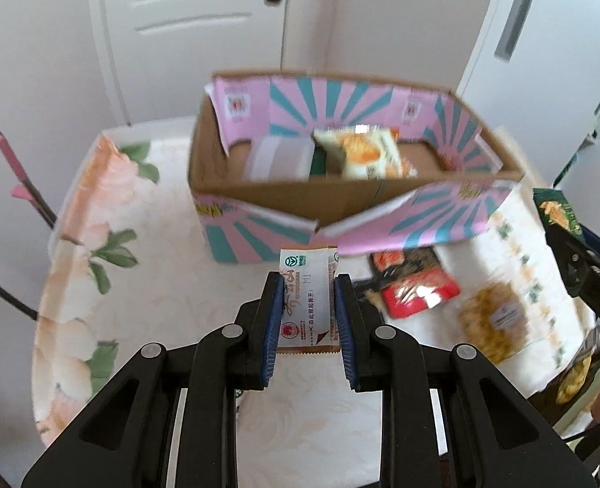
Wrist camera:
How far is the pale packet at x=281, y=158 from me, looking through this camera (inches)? About 10in.
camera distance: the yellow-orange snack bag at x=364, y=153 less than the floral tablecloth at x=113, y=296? No.
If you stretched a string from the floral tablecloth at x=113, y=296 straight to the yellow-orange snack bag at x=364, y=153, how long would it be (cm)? About 29cm.
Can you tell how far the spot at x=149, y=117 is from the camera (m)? About 1.01m.
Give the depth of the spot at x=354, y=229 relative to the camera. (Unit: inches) About 8in.
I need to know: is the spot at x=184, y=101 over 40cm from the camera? Yes.
